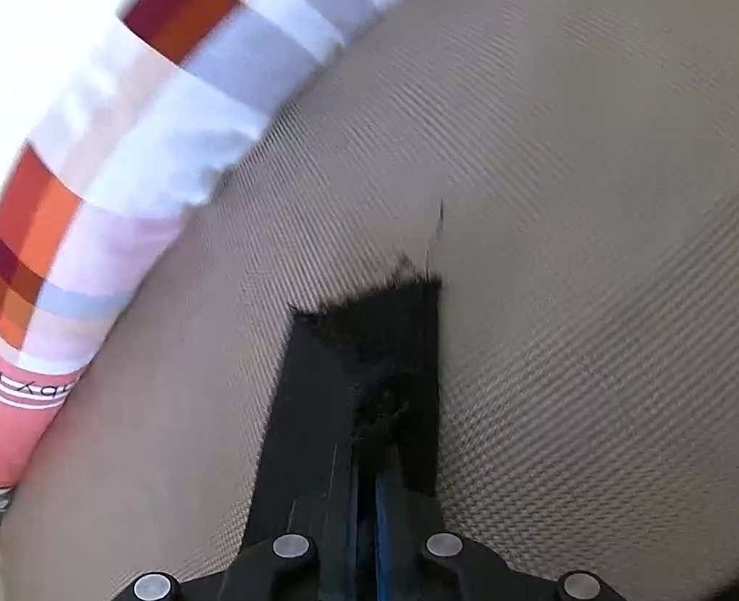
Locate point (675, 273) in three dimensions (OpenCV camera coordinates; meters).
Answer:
(0.110, -0.012, 0.134)

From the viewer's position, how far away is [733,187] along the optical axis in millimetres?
126

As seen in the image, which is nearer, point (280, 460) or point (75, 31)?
point (280, 460)

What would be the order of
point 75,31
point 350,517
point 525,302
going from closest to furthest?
point 350,517 < point 525,302 < point 75,31

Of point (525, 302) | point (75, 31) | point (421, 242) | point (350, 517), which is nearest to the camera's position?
point (350, 517)

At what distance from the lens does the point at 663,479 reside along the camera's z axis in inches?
4.54

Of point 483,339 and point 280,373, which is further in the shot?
point 280,373

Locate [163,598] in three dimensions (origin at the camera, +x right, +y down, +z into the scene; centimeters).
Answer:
(-3.6, 5.1, 5.9)

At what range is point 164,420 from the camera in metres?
0.28

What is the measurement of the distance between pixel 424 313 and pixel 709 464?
0.13 meters

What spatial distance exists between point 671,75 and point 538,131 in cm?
7.4

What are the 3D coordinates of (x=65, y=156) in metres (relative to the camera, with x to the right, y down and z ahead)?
(-0.201, -0.101, 0.236)

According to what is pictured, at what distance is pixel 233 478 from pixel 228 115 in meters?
0.22

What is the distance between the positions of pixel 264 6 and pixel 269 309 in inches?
7.23

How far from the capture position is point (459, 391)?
0.17 meters

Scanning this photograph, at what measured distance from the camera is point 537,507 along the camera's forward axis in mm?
137

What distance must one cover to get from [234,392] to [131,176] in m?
0.16

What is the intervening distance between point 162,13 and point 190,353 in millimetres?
226

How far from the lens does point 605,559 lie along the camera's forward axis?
0.382 feet

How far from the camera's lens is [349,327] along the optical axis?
8.22 inches

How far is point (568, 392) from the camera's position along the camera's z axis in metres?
0.14

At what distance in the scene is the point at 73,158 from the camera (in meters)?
0.24

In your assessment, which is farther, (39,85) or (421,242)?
(39,85)
